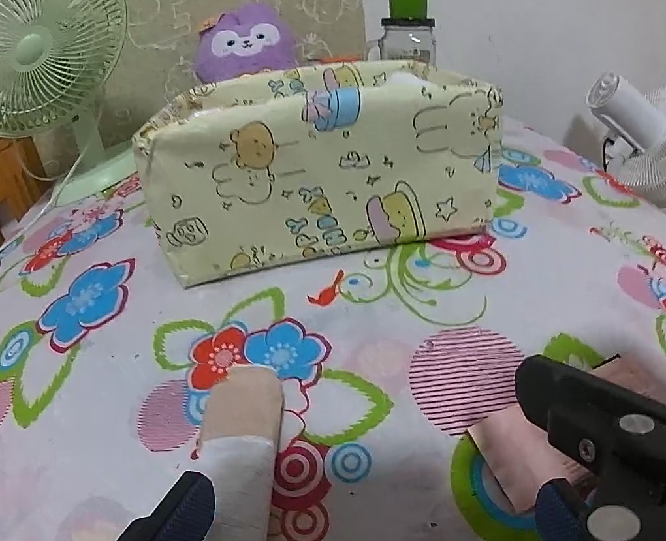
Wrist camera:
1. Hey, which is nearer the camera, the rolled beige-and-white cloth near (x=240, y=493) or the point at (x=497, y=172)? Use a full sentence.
The nearer to the camera, of the rolled beige-and-white cloth near (x=240, y=493) and the point at (x=497, y=172), is the rolled beige-and-white cloth near (x=240, y=493).
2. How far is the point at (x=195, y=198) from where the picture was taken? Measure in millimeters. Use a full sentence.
In camera coordinates, the point at (x=195, y=198) has a depth of 194 mm.
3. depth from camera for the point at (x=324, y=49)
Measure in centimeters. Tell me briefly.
The depth of the point at (x=324, y=49) is 57.6 cm.
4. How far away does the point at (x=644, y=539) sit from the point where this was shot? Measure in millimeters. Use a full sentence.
Measured from the camera, the point at (x=644, y=539) is 30 mm away.
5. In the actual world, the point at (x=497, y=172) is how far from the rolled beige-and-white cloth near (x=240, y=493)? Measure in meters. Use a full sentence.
In the real scene, the point at (x=497, y=172) and the rolled beige-and-white cloth near (x=240, y=493) are separated by 0.210 m, point to point.
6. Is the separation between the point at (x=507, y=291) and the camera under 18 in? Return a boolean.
true
